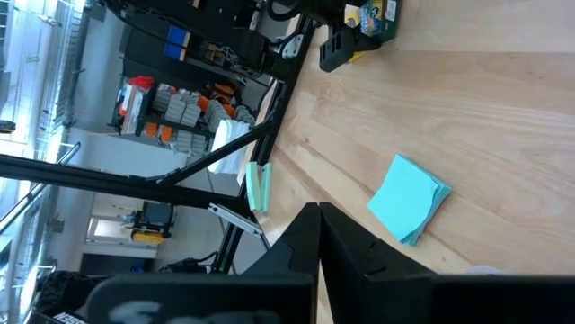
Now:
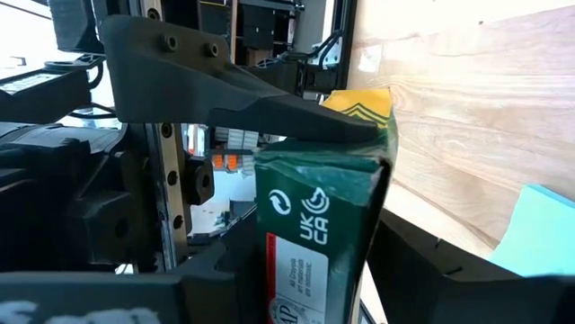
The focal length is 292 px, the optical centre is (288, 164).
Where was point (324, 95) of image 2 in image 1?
[278, 81]
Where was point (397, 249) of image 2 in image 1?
on the gripper
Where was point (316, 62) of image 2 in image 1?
[277, 51]
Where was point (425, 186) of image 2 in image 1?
[340, 159]
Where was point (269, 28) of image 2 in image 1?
[232, 12]
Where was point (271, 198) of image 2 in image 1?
moved
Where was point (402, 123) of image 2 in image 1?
[334, 111]
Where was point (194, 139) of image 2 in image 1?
[130, 100]
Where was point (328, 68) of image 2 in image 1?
[286, 59]
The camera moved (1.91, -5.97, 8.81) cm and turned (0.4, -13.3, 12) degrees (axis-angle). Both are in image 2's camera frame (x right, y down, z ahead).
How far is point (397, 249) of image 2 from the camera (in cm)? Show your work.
Same point in image 1: it moves with the camera, so can't triangulate
Estimated depth ≈ 7.6 cm
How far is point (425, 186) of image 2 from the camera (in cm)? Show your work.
Same point in image 1: (340, 159)
Lens distortion: small
Without the rotation = (340, 159) rotated by (-0.4, 13.3, -12) degrees = (412, 142)
Disparity in y = 142 − 186 = -44 px
Pixels from centre = 142 − 164 = -22 px
Depth = (focal length × move down − pixels from centre × move ahead) / disparity = (292 × (-5.97) − (-22) × 8.81) / (-44) = (-1743.24 − (-193.82)) / (-44) = -1549.42 / (-44) = 35.2 cm
